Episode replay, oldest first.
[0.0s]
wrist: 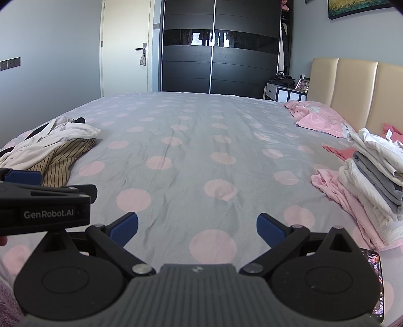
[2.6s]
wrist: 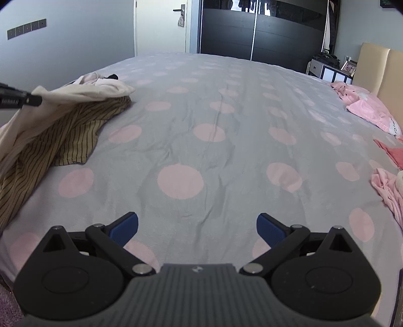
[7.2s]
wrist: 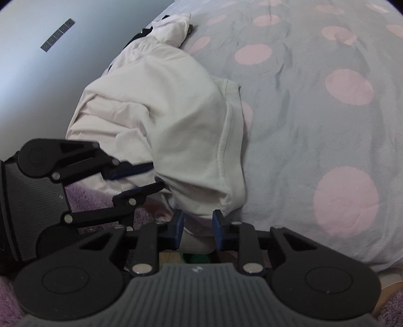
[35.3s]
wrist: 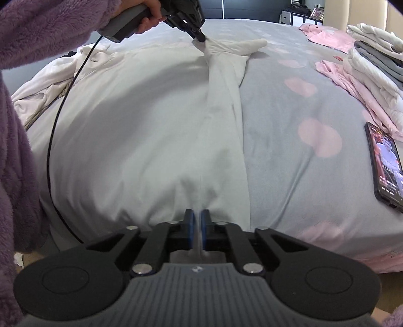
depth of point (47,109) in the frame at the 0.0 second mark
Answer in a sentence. The image puts point (47,109) in the frame at the 0.0 second mark at a depth of 1.473 metres.
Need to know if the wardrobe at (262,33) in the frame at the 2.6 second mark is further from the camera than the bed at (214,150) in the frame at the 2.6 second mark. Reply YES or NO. YES
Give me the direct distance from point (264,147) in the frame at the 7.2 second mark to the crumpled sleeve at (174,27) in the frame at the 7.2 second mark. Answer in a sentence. From point (264,147) in the frame at the 7.2 second mark to the crumpled sleeve at (174,27) in the frame at the 7.2 second mark it is 0.437 metres.
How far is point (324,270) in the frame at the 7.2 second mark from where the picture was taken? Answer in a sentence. The camera's distance to point (324,270) in the frame at the 7.2 second mark comes out to 0.049 metres.
